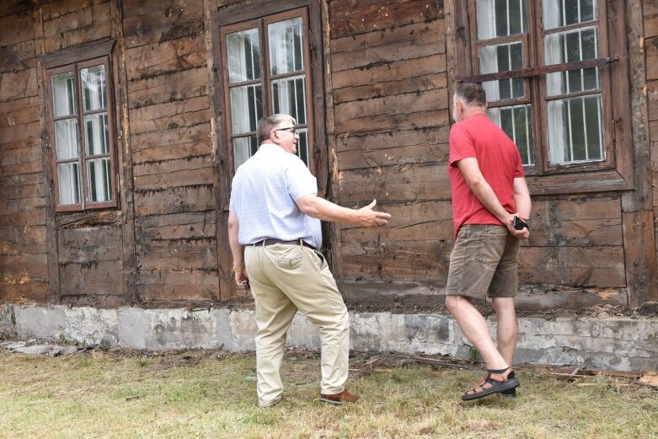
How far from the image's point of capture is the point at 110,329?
8.48 m

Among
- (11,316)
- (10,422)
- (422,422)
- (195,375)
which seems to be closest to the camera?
(422,422)

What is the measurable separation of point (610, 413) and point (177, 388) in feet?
10.1

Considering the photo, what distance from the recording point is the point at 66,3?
894 cm

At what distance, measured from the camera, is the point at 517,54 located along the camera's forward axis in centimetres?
605

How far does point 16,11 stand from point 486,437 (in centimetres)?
786

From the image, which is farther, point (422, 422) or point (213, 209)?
point (213, 209)

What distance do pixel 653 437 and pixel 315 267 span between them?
6.77ft

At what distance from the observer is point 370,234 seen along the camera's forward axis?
6.84m

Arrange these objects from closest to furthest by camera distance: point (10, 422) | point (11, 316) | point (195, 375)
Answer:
1. point (10, 422)
2. point (195, 375)
3. point (11, 316)

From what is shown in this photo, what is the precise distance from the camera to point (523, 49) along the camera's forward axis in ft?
19.6

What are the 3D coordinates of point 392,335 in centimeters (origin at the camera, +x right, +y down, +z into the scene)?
(52, 96, 653)

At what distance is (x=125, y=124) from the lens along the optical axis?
8.48 m

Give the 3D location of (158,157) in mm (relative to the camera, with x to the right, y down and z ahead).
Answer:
(-1763, -637, 8219)

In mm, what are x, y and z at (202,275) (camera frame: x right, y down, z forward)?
(-1265, 565, 7941)

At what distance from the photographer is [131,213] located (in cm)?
846

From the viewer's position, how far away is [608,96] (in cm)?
565

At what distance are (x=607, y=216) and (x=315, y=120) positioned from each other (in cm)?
268

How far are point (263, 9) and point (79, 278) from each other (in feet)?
12.3

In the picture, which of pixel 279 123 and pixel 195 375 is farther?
pixel 195 375

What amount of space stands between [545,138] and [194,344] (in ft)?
12.9

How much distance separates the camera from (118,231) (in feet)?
28.3

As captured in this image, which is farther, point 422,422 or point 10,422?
point 10,422
